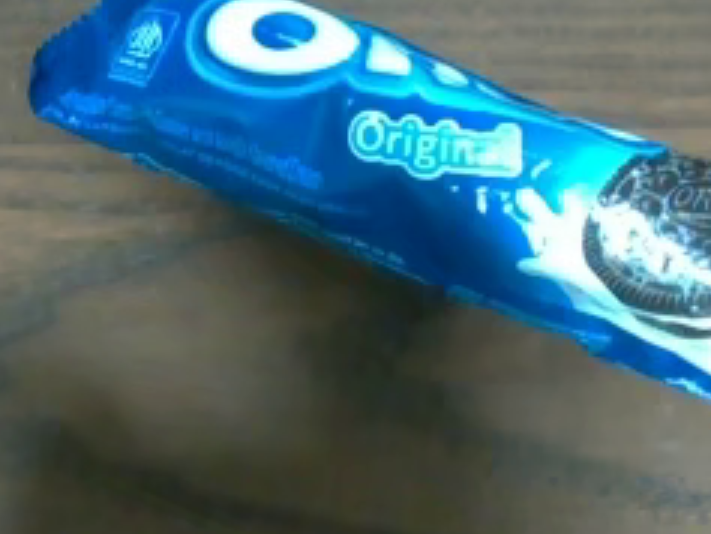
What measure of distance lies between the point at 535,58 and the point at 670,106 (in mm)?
33

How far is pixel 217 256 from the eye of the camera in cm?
21.2

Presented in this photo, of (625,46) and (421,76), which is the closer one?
(421,76)

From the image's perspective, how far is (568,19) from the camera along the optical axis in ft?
0.79

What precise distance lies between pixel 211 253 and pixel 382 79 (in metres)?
0.06

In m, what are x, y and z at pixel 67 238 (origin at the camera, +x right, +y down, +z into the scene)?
(-0.064, -0.006, 0.210)

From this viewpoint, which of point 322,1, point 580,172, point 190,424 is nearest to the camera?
point 580,172

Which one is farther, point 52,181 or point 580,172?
point 52,181

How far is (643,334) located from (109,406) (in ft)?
0.34

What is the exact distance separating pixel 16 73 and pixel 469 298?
0.390 ft

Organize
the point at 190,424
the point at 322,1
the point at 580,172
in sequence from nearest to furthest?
the point at 580,172 < the point at 190,424 < the point at 322,1

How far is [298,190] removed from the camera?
187 millimetres

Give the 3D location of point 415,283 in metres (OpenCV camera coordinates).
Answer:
(0.012, 0.003, 0.213)

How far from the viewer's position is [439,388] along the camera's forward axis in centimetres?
20.5

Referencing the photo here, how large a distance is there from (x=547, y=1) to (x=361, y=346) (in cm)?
9.9

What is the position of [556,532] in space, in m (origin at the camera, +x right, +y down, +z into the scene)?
(0.039, 0.052, 0.197)

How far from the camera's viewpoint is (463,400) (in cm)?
20.5

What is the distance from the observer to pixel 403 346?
0.21m

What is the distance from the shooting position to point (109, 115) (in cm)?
18.8

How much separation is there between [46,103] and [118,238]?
0.04 metres

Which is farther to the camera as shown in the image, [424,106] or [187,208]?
[187,208]

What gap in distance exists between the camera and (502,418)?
0.671 feet

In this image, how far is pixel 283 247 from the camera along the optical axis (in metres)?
0.21
